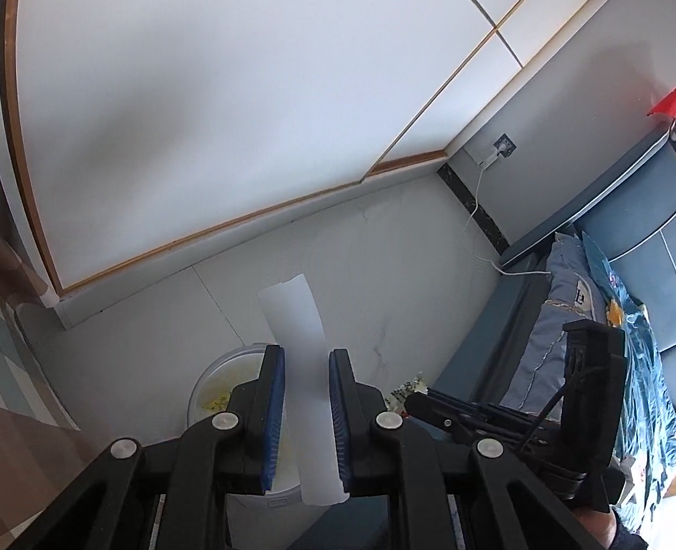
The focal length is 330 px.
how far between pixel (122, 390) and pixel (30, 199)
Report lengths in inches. Estimated: 15.1 inches.
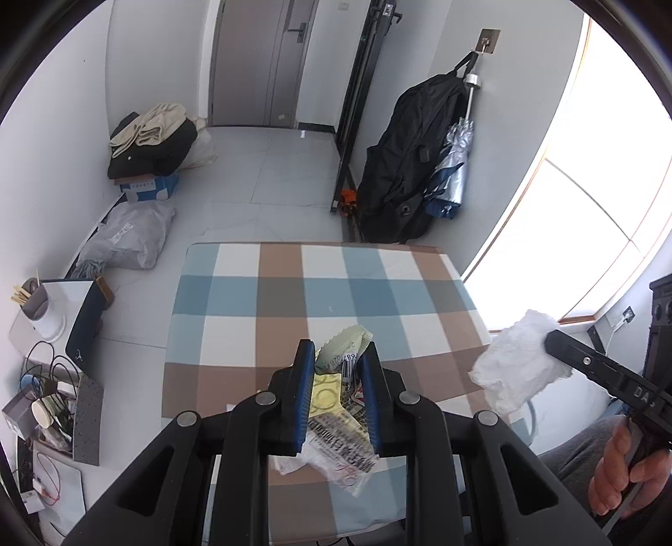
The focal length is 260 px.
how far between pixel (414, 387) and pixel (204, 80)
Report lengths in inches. Estimated: 104.6 inches.
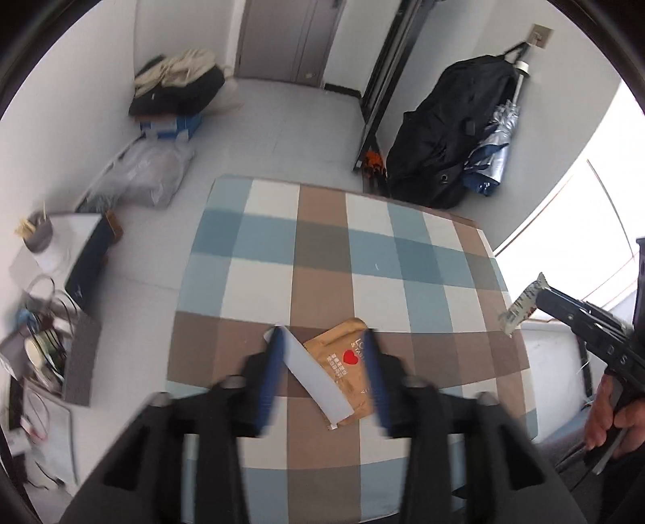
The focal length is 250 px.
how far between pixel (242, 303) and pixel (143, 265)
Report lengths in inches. Estimated: 25.2 inches.
